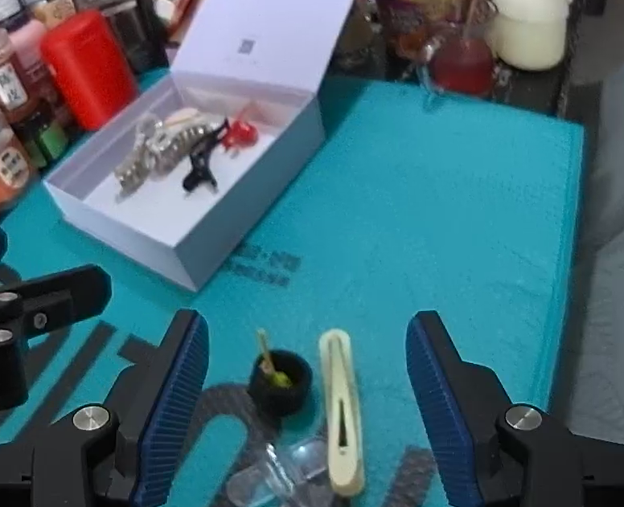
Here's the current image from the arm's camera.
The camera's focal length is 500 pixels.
### What is the direct line distance between the surface at (481,448) and the surface at (123,119)? Answer in m.
0.566 metres

### Relative to the camera, is the surface at (123,119) farther off than the surface at (481,448)? Write 1 for yes and 0 for no.
1

### Between the surface at (612,259) and the surface at (549,456), which is nearer the lens?
The surface at (549,456)

### how far away is the surface at (457,131) from the surface at (612,259)
Answer in m.
0.223 metres

### distance from camera to the surface at (457,131)? Answer in m.
0.480 metres

### Estimate depth: the surface at (245,5). Answer in m.
0.546 metres

### Let me know the depth of the surface at (519,108). Answer in m.
0.518 metres

